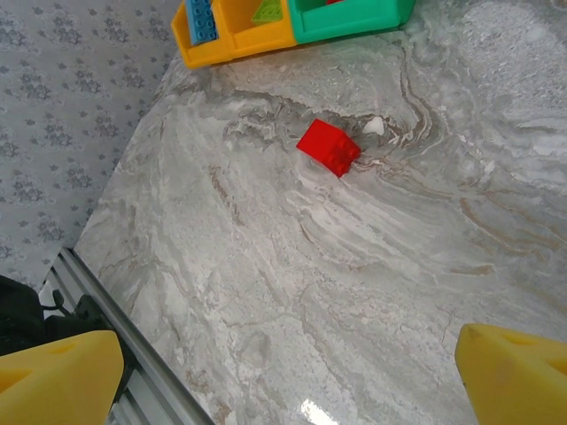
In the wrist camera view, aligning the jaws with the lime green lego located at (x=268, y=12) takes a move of 19 mm to the left and 115 mm up.
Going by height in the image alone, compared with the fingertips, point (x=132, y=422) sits lower.
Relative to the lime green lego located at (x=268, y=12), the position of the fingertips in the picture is lower.
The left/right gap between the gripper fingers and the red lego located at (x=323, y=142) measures 32 mm to the right.
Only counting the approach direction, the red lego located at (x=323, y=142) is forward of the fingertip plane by 216 mm.
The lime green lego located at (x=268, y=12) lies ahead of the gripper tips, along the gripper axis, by 421 mm.
